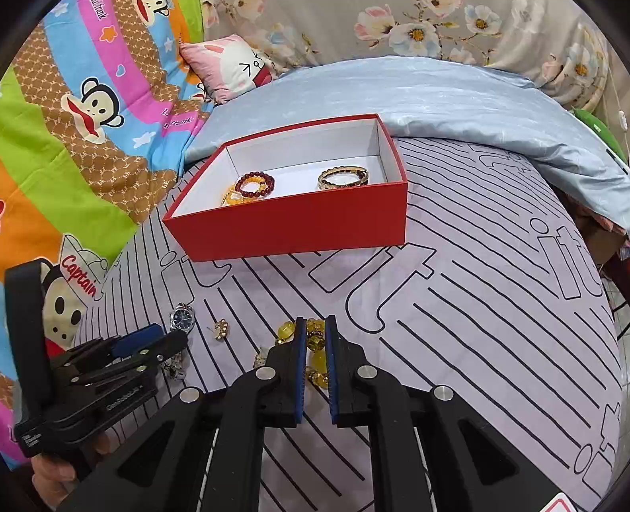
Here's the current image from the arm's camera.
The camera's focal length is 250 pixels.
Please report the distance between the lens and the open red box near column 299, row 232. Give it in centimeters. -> The open red box near column 299, row 232 sits about 20.9 centimetres away.
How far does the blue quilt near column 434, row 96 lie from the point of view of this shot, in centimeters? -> That's 41.6 centimetres.
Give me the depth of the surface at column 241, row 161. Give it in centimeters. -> It's roughly 34.9 centimetres from the lens.
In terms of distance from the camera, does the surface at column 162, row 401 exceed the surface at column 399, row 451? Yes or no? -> Yes.
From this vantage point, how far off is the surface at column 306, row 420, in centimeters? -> Approximately 13.5 centimetres.
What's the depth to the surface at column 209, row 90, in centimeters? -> The surface at column 209, row 90 sits about 73.5 centimetres away.
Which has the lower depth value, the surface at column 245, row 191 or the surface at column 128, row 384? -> The surface at column 128, row 384 is the nearer one.
